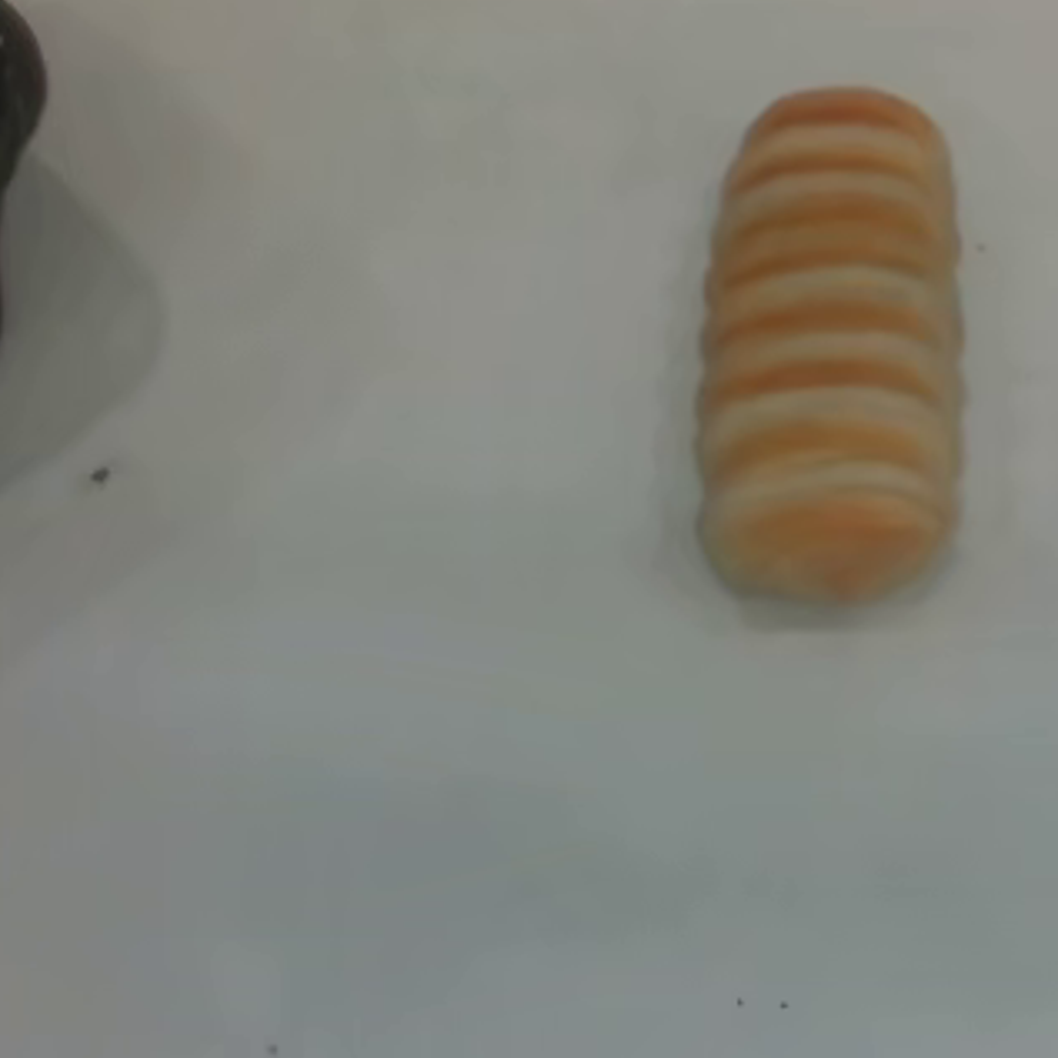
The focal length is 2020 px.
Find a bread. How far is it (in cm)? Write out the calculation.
Position in the image: (836, 342)
Endpoints: (821, 606), (844, 89)
Apparent size = √((844 − 821)² + (606 − 89)²) = 518 px
Physical size ≈ 12.8 cm
Depth = focal length × physical size ÷ apparent size = 2020 × 12.8 ÷ 518 = 49.9 cm
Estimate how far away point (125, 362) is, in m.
0.56
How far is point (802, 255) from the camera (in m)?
0.48
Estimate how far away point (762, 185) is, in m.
0.49
